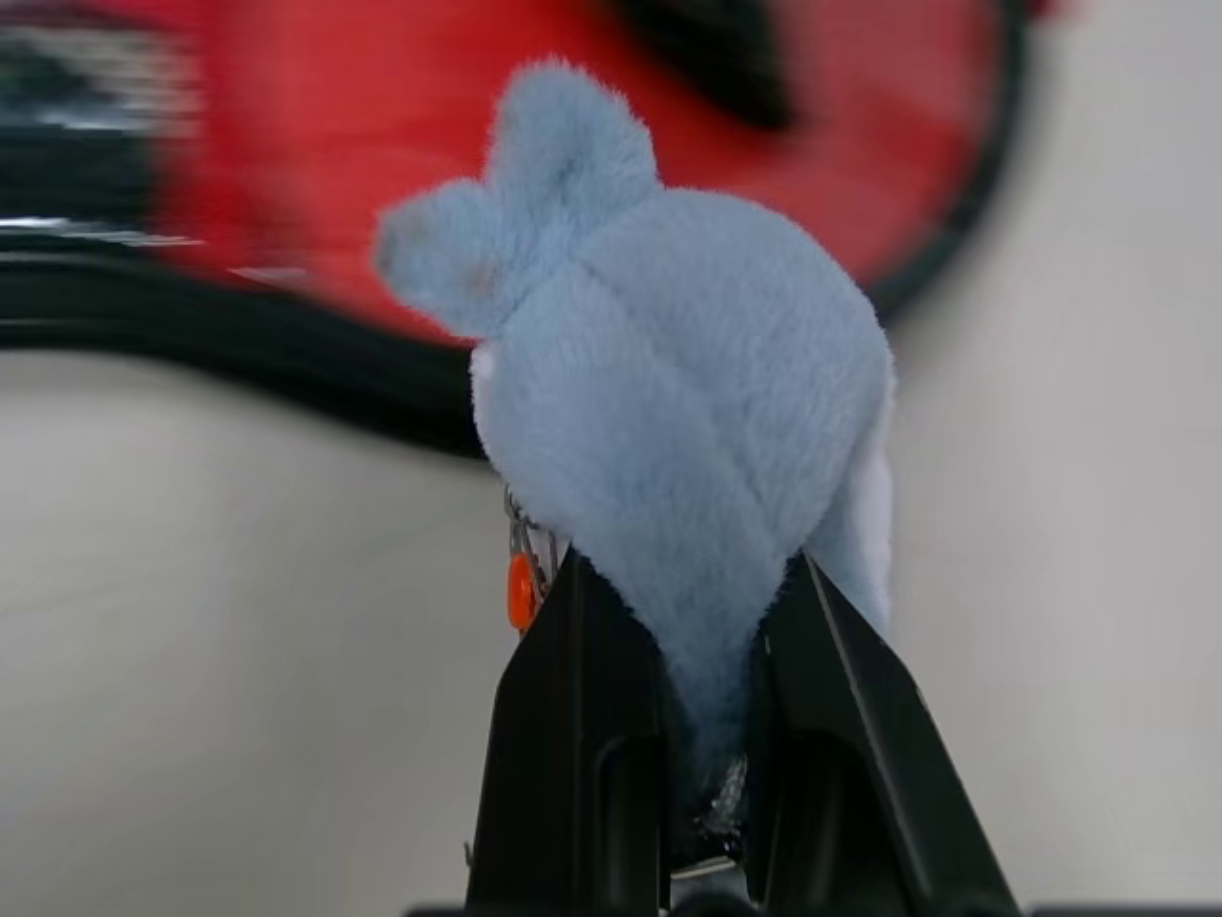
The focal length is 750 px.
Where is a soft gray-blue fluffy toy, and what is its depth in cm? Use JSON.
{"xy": [684, 381], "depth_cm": 7.0}
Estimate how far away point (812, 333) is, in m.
0.076
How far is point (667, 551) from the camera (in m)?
0.067
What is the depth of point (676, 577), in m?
0.067
